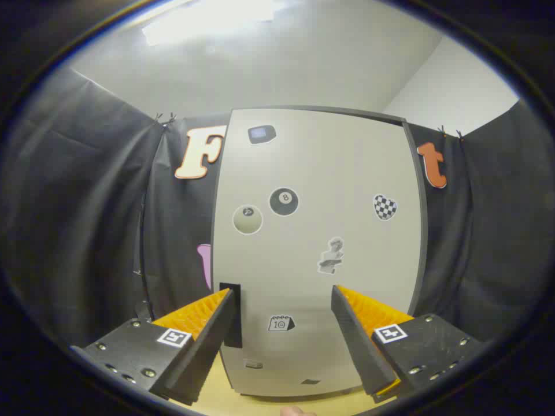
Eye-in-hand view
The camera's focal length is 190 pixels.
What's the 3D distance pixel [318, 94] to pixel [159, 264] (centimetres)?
Approximately 190.1 centimetres.
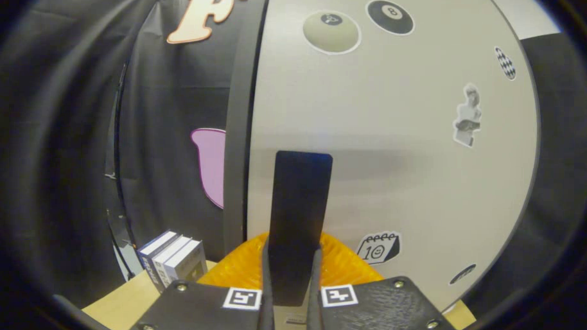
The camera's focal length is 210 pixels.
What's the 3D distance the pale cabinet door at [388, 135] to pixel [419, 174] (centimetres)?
Approximately 4.8 centimetres.
